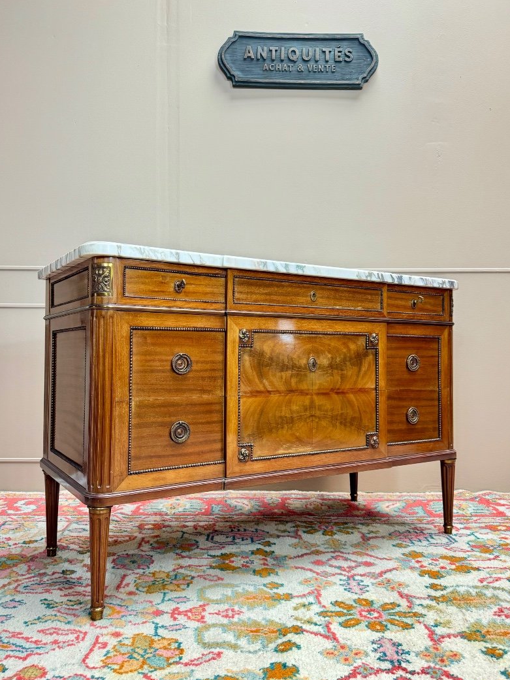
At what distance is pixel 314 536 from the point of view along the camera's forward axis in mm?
2174

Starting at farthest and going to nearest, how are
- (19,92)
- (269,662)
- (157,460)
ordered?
(19,92) → (157,460) → (269,662)

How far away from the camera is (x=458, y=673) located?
3.97 feet

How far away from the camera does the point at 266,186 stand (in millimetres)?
2929

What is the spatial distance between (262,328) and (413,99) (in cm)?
199

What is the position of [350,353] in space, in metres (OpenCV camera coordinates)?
(0.37, 0.05, 2.02)

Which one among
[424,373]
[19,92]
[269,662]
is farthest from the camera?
[19,92]

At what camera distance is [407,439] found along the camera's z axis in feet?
7.20

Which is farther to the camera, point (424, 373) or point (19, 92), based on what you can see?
point (19, 92)

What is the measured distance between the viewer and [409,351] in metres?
2.21

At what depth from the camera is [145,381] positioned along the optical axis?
1560mm

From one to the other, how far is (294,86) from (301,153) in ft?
1.21

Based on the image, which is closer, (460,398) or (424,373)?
(424,373)

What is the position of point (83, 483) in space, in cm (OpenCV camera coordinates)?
(-50, 42, 151)

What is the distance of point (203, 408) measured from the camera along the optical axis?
1.68 meters

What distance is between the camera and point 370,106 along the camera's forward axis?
2.96 m

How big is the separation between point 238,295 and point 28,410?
1695 mm

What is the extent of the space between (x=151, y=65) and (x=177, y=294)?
192 centimetres

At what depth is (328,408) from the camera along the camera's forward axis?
6.43 feet

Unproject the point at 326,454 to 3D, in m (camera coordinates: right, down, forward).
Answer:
(0.27, 0.43, 1.96)

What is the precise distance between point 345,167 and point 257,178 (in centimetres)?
51

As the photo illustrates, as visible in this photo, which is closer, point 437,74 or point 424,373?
point 424,373

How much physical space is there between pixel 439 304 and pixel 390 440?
655 mm
